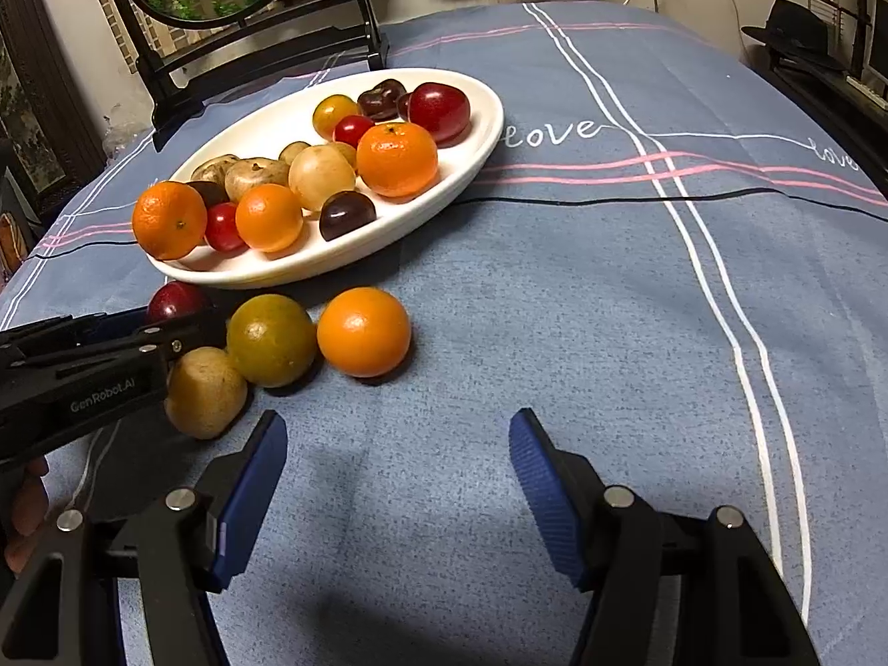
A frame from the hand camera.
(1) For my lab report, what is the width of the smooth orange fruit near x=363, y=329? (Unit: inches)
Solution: I'd say 1.4 in.
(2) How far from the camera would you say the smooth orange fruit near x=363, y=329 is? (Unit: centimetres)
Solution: Its depth is about 14.6 cm.
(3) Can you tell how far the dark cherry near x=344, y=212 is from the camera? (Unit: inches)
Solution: About 7.6 in from the camera.
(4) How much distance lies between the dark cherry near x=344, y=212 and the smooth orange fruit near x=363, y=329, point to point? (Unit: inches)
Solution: Roughly 2.8 in in a straight line.
